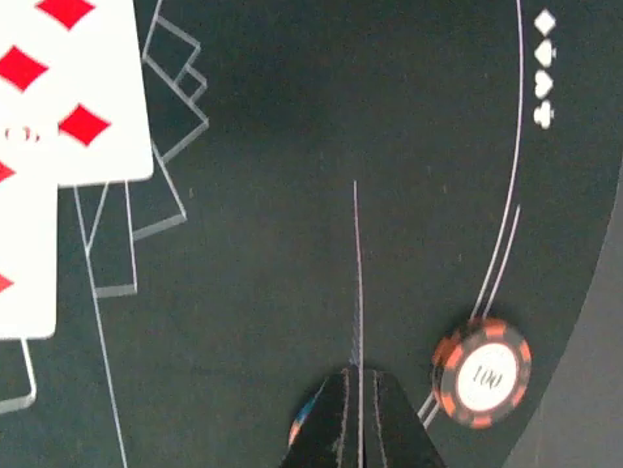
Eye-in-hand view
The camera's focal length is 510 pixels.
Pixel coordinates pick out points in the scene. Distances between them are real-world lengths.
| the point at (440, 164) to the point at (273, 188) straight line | 6.0 cm. |
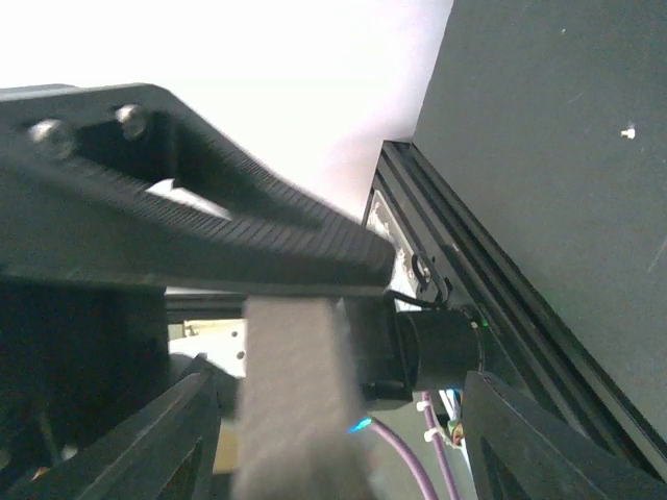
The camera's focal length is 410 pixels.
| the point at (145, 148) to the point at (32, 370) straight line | 5.4 cm. |
